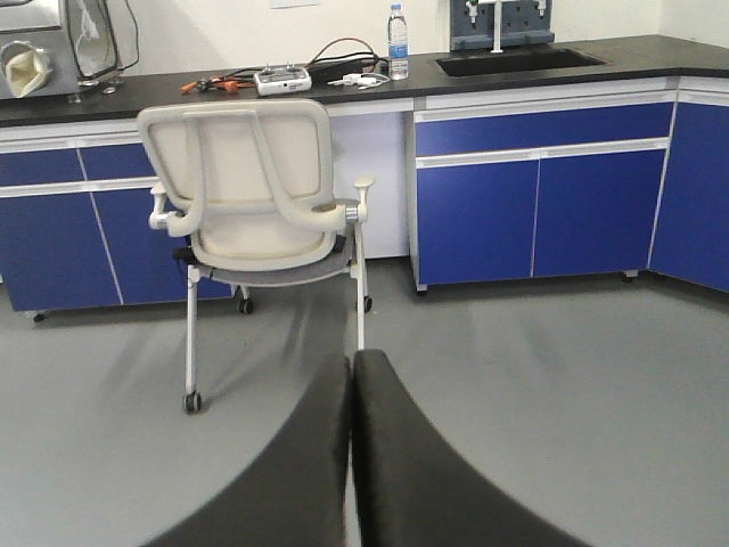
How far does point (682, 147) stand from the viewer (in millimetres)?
1719

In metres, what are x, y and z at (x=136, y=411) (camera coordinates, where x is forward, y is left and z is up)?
(1.595, 0.605, -0.460)

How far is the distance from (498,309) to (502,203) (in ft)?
1.196

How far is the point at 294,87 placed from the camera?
1.693 m

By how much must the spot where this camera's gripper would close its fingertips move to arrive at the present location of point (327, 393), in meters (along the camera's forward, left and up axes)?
(-0.025, 0.004, 0.005)

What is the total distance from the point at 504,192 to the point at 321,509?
1838 mm

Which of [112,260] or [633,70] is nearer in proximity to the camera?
[633,70]

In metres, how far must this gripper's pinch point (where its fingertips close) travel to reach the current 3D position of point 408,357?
1.645

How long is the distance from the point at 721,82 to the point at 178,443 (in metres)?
1.778

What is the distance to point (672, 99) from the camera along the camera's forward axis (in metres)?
1.680

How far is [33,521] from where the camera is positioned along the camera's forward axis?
1292mm

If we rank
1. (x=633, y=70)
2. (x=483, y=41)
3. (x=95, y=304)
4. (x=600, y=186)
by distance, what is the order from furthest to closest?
(x=483, y=41), (x=95, y=304), (x=600, y=186), (x=633, y=70)

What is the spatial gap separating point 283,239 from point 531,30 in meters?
1.460

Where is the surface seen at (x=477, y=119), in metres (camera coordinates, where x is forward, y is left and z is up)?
(1.720, -0.386, 0.395)

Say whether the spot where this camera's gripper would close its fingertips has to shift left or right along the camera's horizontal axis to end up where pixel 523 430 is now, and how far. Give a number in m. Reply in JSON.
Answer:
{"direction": "right", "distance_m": 0.431}

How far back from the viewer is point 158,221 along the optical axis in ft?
4.616

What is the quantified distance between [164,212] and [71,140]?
517mm

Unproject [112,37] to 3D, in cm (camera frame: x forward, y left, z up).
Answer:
(209.5, 88.1, 78.1)

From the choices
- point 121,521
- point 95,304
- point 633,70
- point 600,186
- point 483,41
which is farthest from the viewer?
point 483,41

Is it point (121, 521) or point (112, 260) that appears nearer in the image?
point (121, 521)

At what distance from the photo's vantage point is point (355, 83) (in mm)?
1748

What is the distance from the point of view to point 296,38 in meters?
2.241

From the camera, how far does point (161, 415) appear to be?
1.572m

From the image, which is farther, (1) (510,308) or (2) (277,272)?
(1) (510,308)

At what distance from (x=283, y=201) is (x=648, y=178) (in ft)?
3.976

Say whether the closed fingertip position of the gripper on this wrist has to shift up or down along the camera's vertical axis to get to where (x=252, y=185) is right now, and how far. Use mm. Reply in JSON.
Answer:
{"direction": "up", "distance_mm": 174}

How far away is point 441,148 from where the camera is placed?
1.765 metres
